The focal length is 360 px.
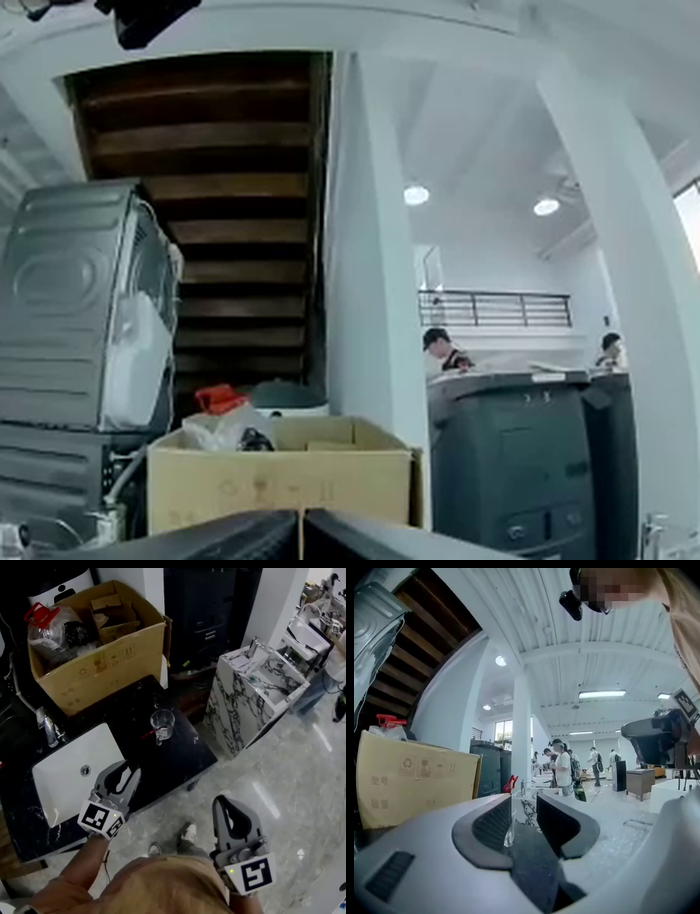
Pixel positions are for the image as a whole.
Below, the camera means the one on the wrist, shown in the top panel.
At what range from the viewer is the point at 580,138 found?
131.6cm

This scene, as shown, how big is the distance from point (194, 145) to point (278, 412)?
1.394 m

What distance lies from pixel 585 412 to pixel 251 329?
208.6 cm

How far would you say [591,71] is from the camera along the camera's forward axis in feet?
4.312

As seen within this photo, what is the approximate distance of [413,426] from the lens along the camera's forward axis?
0.860m

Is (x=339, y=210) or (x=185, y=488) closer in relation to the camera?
(x=185, y=488)

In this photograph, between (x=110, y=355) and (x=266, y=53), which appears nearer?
(x=110, y=355)

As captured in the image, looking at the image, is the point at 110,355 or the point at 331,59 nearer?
the point at 110,355

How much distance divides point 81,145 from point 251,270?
1.222 metres

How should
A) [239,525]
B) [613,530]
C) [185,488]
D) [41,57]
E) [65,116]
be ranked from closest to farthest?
[239,525]
[185,488]
[613,530]
[41,57]
[65,116]

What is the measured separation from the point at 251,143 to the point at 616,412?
206.2 cm

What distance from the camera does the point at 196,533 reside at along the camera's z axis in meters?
0.072

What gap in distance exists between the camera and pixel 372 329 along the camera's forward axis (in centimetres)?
115.3

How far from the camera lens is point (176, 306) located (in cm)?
141.3

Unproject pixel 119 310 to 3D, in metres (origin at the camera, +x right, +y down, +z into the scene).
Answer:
(-0.705, 0.079, 0.958)

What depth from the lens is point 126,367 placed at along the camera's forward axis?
3.002ft

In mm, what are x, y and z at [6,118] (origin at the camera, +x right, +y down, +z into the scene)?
(-1967, -1043, 1494)

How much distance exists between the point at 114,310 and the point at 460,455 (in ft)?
3.813

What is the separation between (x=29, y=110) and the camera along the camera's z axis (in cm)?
136.4

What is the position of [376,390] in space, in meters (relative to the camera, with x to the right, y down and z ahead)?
(0.087, 0.334, 1.045)

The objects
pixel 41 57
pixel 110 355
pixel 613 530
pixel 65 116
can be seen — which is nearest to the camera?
pixel 110 355

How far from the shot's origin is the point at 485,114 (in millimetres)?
3505

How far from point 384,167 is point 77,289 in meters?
1.063
